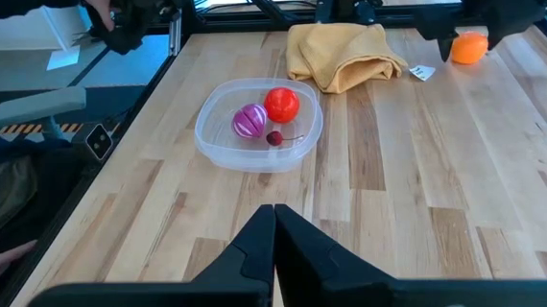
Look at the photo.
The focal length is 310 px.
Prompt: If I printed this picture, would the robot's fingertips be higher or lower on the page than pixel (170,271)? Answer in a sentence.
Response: The robot's fingertips are higher in the picture.

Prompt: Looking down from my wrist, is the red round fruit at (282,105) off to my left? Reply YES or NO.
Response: NO

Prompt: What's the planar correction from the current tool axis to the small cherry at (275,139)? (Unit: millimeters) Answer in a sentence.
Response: In the gripper frame, pointing the fingers straight at the small cherry at (275,139) calls for a shift of 32 mm to the right and 69 mm down.

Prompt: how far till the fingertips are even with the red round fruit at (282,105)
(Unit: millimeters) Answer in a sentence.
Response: The forward offset of the red round fruit at (282,105) from the gripper's fingertips along the gripper's pointing direction is 363 mm.

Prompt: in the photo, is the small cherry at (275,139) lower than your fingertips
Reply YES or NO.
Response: NO.

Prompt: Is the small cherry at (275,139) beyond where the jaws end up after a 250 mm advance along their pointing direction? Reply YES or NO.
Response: YES

